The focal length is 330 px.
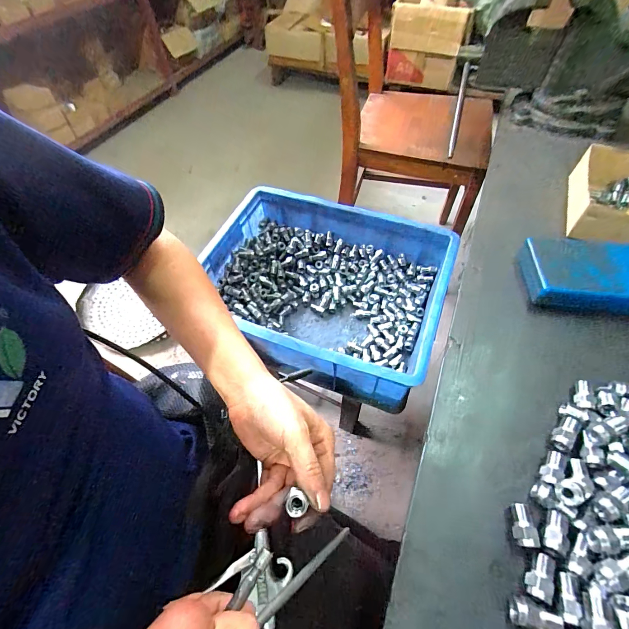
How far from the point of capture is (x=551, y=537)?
0.808 ft

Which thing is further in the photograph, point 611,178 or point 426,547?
point 611,178

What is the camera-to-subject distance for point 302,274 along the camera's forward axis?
66.4cm

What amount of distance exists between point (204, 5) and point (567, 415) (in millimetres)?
2748

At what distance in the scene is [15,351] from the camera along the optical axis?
0.543 ft

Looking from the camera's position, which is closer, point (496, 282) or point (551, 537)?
point (551, 537)

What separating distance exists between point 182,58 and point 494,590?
2.91 m

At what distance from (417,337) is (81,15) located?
7.876 feet

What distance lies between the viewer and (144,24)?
1.77 meters

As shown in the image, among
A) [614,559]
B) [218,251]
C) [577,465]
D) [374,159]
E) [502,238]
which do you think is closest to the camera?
[614,559]

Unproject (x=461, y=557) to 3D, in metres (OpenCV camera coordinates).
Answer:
(0.114, 0.189, 0.258)

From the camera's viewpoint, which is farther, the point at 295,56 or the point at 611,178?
the point at 295,56

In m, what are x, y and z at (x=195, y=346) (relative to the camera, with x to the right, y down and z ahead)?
(-0.112, 0.030, 0.313)

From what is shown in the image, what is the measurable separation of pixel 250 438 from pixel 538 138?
2.351ft

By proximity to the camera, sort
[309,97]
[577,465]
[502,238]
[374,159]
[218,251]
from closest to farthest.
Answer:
[577,465], [502,238], [218,251], [374,159], [309,97]

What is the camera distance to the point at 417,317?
24.00 inches

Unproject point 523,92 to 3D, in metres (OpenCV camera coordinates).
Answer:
(0.420, -0.445, 0.666)

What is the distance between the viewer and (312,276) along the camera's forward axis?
66.2 cm

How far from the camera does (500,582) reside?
0.24 metres

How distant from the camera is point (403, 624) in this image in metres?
0.23

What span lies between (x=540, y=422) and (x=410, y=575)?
18.0 cm

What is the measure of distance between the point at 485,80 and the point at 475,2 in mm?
1434

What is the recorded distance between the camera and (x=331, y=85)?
2.25m
